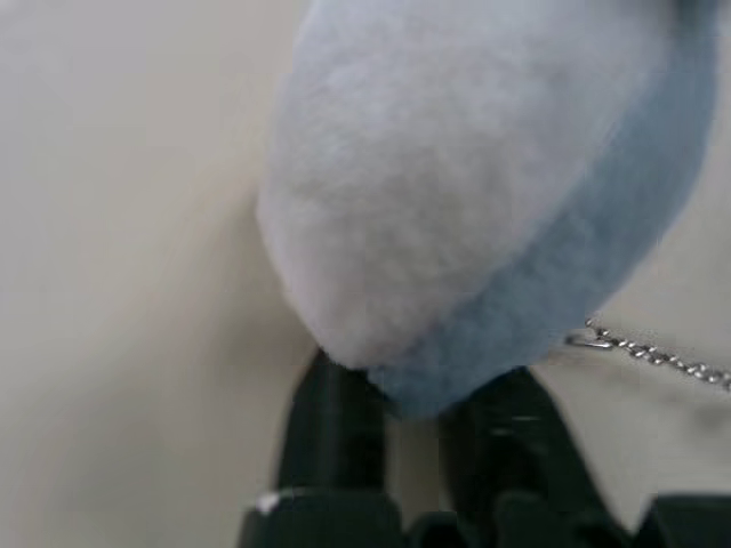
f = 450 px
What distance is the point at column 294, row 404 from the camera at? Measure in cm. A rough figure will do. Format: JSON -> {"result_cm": 6}
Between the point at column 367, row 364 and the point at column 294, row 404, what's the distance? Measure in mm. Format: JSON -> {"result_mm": 11}
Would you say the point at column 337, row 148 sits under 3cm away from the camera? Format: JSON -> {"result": false}
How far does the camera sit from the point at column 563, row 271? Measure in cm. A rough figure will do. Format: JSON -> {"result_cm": 6}
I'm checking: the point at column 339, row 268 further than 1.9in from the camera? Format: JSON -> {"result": true}
